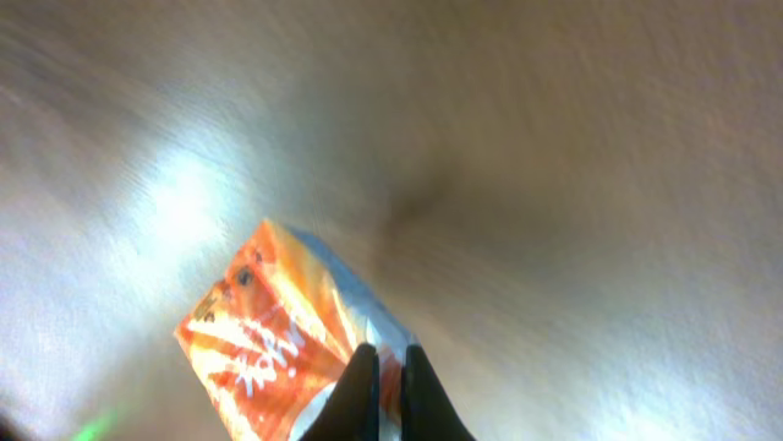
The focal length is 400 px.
Moving forward 5 centimeters along where it's aimed, does the hand stay short of the snack packet at [253, 369]? Yes or no?
no
For alignment with the snack packet at [253, 369], is a rightward move of the end effector required? Yes or no?
no
